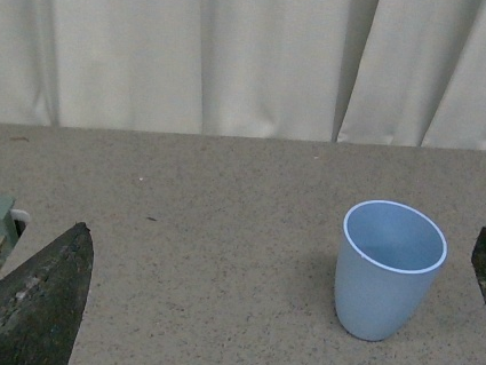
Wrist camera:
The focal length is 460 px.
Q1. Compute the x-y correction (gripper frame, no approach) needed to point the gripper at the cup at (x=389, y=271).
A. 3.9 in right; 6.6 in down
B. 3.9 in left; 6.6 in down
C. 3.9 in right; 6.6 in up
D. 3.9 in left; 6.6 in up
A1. A

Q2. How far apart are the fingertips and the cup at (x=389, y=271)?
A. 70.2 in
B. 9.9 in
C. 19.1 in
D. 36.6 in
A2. B

